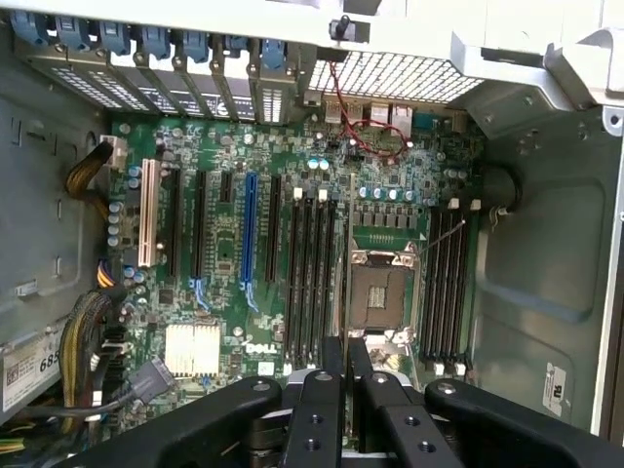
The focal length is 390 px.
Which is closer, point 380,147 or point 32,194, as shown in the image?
point 32,194

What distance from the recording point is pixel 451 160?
1.130 feet

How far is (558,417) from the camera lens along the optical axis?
0.825 feet

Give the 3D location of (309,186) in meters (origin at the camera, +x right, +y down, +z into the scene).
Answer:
(-0.001, -0.045, 0.331)

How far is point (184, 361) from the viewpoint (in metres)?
0.325

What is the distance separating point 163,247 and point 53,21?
0.168 metres

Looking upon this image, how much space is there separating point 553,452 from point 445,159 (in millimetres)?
299

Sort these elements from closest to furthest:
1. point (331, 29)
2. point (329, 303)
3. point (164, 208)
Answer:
point (331, 29) < point (164, 208) < point (329, 303)

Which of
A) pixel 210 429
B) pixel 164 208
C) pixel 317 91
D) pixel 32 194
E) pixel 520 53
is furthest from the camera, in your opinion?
pixel 164 208

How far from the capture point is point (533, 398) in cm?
27.5

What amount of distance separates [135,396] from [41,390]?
0.210ft

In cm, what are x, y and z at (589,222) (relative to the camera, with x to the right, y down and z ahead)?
(17.1, -1.0, 23.3)

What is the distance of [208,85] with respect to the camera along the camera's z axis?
237 mm

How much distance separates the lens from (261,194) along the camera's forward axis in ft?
1.075

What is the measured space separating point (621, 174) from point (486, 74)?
0.311 ft

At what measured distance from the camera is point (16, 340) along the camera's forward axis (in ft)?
0.726

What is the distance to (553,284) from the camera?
0.861ft

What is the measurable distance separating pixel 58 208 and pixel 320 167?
19.4 centimetres

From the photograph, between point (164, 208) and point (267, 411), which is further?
point (164, 208)

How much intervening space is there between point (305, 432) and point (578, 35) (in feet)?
1.513

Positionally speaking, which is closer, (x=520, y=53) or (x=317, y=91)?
(x=520, y=53)

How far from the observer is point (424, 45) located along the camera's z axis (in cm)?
18.3

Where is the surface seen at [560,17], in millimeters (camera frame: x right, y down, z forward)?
(242, -216, 370)
